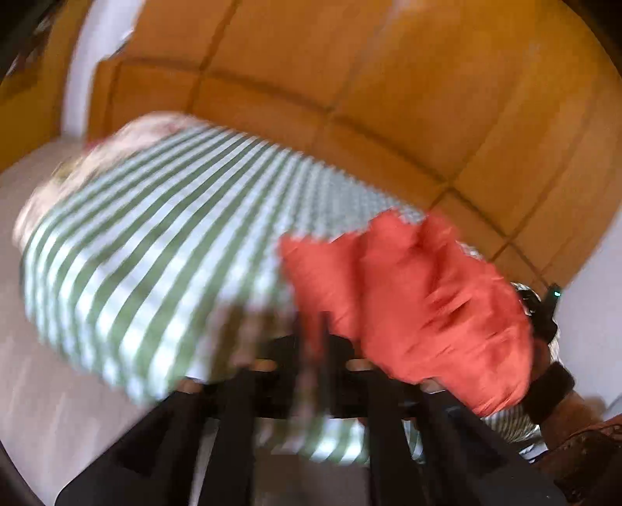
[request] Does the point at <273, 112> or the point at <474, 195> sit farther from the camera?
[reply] the point at <474, 195>
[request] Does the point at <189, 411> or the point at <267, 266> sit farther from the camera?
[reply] the point at <267, 266>
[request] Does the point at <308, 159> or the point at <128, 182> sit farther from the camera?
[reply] the point at <308, 159>
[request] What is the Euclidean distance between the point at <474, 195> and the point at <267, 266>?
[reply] 69.9 centimetres
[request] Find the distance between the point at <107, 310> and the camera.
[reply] 13.2 centimetres
